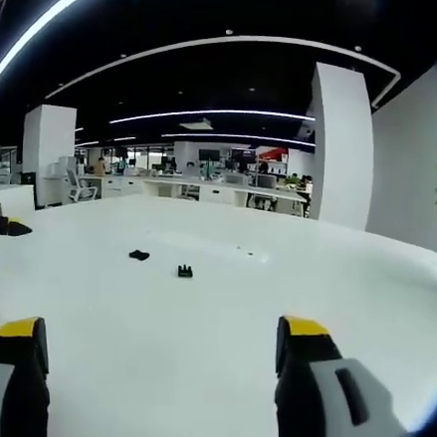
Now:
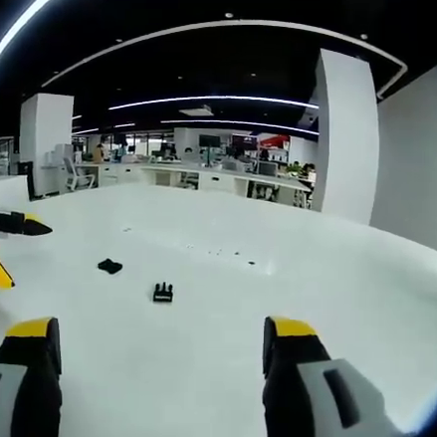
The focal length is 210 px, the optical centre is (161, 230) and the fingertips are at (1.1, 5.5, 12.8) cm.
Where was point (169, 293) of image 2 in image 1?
[189, 273]
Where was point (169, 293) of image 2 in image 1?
[189, 273]
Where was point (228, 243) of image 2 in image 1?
[233, 245]
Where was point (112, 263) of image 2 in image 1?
[140, 254]
